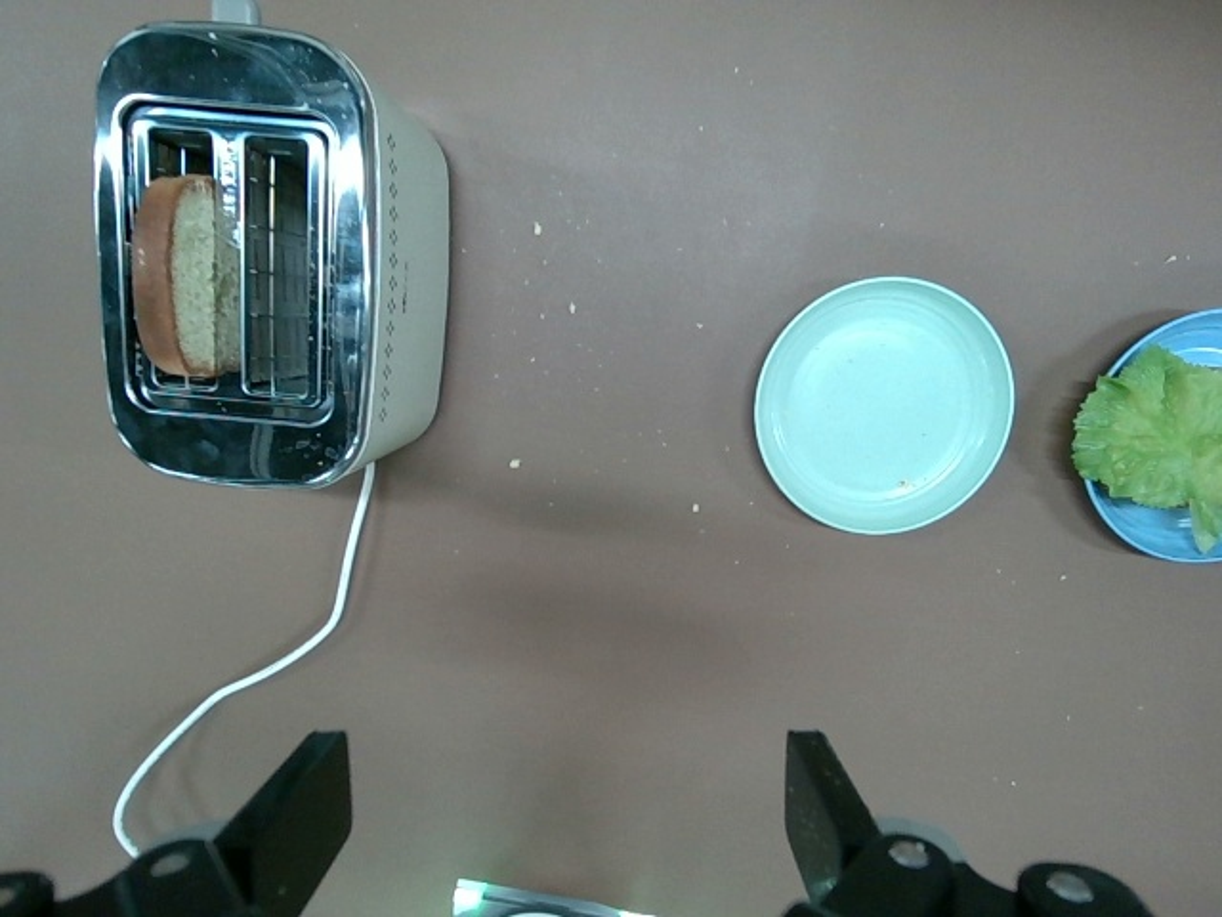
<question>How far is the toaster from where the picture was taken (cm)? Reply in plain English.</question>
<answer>The estimated depth of the toaster from the camera is 39.3 cm.</answer>
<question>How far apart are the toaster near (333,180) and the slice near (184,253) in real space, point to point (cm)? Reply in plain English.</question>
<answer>The 3D distance between the toaster near (333,180) and the slice near (184,253) comes to 8.4 cm.</answer>
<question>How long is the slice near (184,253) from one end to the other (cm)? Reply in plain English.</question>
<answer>The span of the slice near (184,253) along its longest direction is 9.9 cm.</answer>
